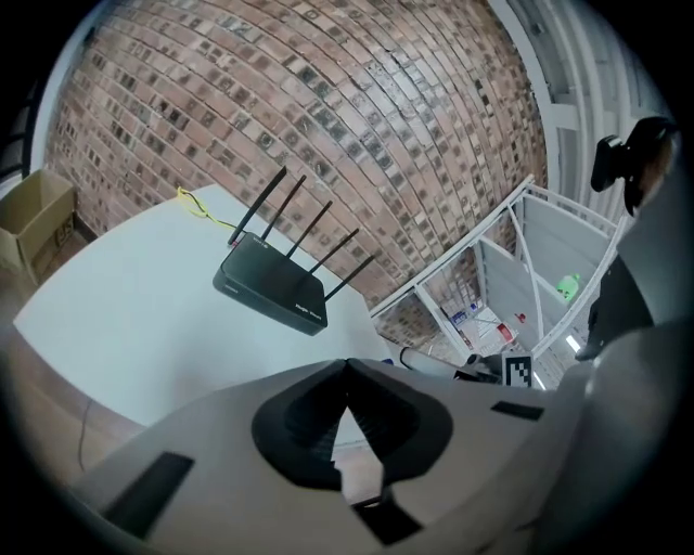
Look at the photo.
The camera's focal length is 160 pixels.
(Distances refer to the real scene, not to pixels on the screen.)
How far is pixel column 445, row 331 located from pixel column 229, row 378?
about 73.7 centimetres
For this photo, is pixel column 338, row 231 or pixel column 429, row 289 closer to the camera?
pixel column 338, row 231
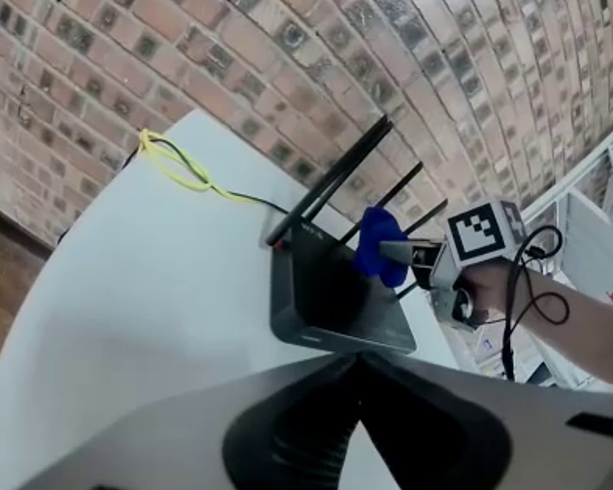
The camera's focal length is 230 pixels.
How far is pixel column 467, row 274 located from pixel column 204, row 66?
about 54.6 centimetres
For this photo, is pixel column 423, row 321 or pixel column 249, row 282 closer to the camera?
pixel column 249, row 282
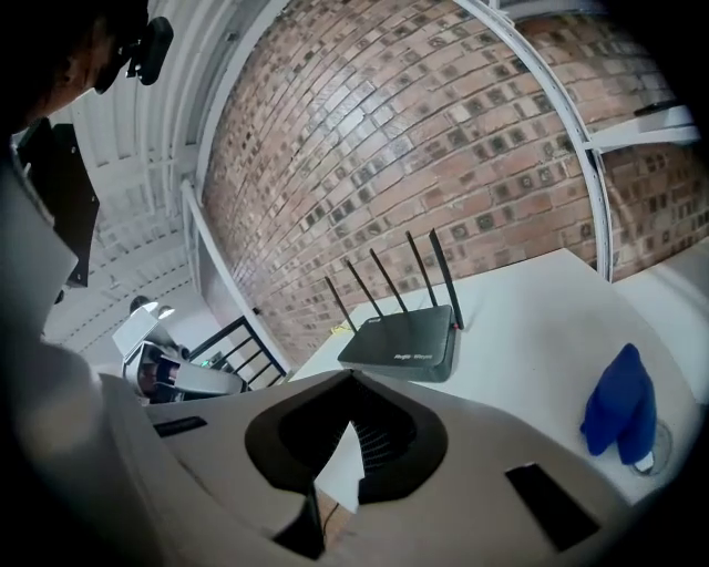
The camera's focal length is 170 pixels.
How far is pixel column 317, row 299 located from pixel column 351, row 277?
about 33.0 centimetres
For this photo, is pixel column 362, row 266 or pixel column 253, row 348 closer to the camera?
pixel column 362, row 266
